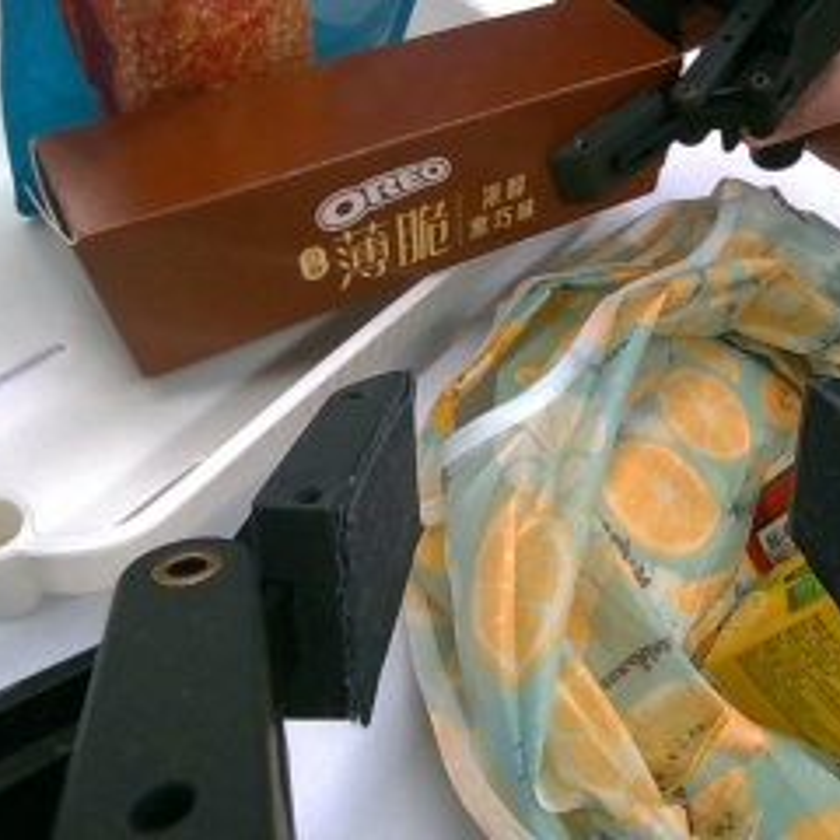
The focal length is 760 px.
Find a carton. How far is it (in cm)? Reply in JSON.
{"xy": [260, 201], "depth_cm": 20.1}
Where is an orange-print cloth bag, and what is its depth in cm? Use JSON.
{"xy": [607, 442], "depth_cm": 20.7}
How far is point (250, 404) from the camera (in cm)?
24.0
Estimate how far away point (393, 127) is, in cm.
21.6
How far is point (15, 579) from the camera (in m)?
0.167
